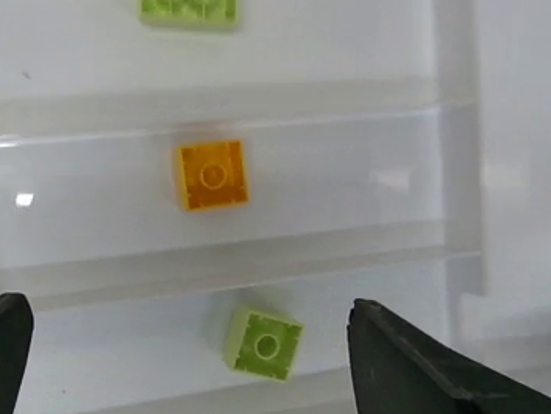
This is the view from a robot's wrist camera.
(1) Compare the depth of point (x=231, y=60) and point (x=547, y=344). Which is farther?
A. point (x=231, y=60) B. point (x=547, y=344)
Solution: B
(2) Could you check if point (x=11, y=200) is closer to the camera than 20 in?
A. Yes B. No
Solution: A
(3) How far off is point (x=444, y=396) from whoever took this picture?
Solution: 3 in.
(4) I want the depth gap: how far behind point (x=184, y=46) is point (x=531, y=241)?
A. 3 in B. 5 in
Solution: A
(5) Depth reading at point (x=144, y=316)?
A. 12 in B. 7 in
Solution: A
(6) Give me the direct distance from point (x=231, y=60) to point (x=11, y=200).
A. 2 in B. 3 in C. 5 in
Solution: C
